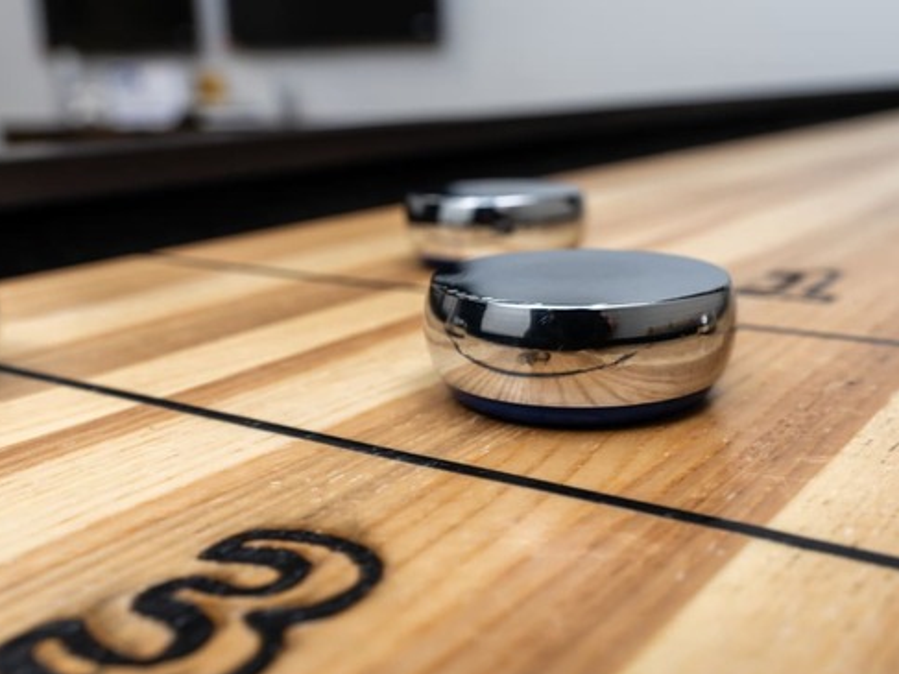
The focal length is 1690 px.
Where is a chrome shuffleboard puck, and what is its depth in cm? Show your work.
Position in the image: (580, 335)
Edges: (429, 335), (731, 335)
Apparent span = 731 - 429 = 302 px
True span ≈ 5.7 cm
Distance from the camera = focal length · true span / apparent span = 1690 · 5.7 / 302 = 31.9 cm
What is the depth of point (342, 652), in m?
0.24
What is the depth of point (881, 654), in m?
0.24
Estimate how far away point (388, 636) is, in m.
0.25
